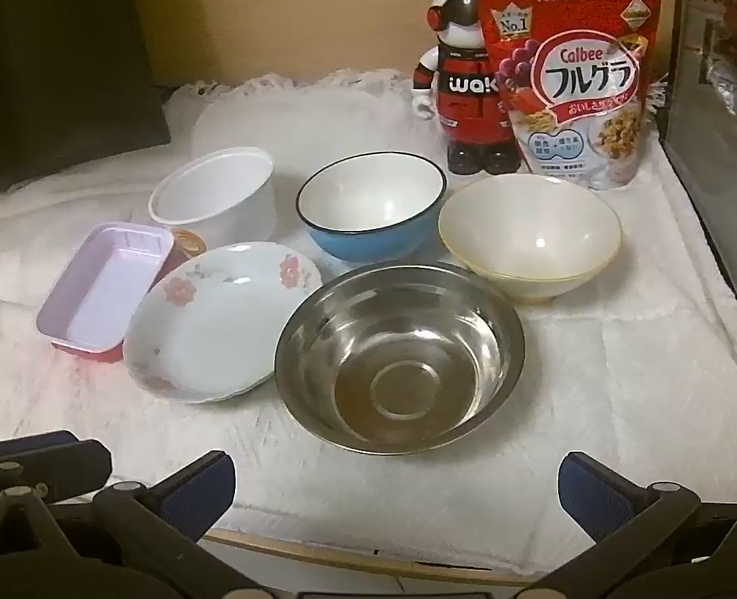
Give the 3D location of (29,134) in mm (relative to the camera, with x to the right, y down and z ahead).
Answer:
(-541, -271, 629)

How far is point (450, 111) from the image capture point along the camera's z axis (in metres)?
0.530

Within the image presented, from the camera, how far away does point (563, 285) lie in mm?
358

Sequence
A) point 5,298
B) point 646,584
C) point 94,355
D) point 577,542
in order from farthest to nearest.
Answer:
1. point 5,298
2. point 94,355
3. point 577,542
4. point 646,584

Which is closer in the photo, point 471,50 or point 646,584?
point 646,584

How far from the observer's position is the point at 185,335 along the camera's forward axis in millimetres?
452

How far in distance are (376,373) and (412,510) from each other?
118mm

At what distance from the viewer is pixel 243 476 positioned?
34.7 centimetres

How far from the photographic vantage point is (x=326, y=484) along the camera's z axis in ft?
1.088

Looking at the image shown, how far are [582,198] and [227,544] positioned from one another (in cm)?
41.6

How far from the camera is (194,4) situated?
1.967 feet

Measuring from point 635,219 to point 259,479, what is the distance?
44.4 cm

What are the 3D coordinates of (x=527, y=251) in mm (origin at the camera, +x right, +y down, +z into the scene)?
(150, -47, 458)

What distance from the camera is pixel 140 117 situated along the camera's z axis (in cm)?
59.6

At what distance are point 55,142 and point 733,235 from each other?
0.868m

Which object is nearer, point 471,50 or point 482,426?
point 482,426

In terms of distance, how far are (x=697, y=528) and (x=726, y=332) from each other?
1.136 feet

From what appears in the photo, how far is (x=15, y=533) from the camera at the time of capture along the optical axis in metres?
0.062

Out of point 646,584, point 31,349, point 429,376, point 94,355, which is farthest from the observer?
point 31,349

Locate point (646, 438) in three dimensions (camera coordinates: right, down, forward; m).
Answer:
(0.198, 0.097, 0.308)

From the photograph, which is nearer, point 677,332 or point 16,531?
point 16,531

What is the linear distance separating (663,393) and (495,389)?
140 millimetres

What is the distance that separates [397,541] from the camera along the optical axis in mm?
296
